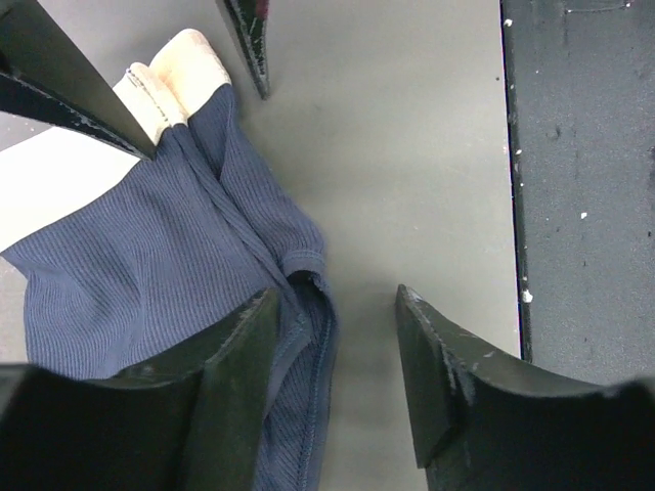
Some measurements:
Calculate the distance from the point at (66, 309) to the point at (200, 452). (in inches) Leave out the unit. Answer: 6.1
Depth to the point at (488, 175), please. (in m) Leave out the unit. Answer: 0.147
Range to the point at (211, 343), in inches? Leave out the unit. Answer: 3.6
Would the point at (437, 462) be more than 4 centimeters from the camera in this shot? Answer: yep
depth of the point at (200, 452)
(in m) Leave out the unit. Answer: 0.068
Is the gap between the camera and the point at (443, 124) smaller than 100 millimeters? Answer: nope
